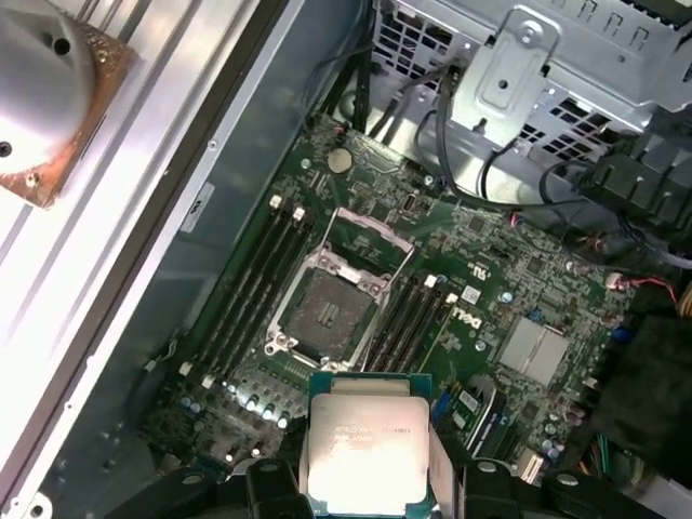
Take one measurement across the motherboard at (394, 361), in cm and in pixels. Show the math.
True size ~ 30.5 cm
Opposite edges: (223, 273), (562, 448)
Size in the image = sqrt((562 - 223)**2 + (448 - 273)**2) = 382 px
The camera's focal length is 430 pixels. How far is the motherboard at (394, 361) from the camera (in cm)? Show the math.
Depth = focal length * true size / size in the image = 430 * 30.5 / 382 = 34.3 cm
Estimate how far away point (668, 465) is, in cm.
24.6
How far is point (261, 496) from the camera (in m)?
0.09
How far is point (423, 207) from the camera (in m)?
0.34
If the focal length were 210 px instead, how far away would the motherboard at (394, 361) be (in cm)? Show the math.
Depth = focal length * true size / size in the image = 210 * 30.5 / 382 = 16.8 cm
